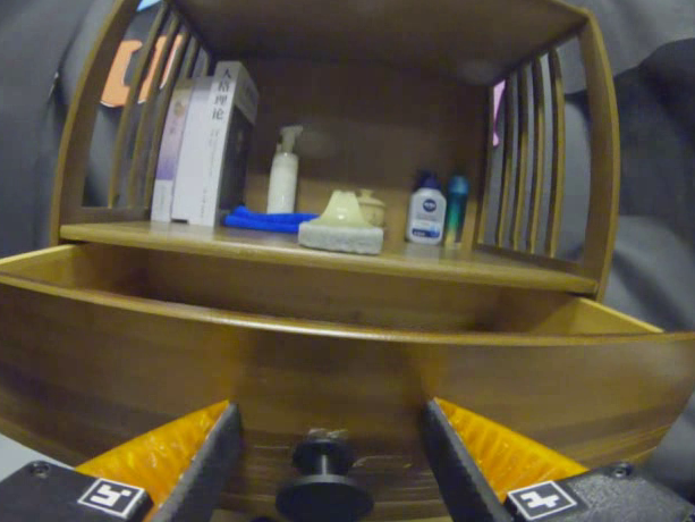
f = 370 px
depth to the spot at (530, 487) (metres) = 0.067
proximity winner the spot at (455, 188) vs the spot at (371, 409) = spot at (371, 409)
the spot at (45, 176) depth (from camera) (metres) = 0.790
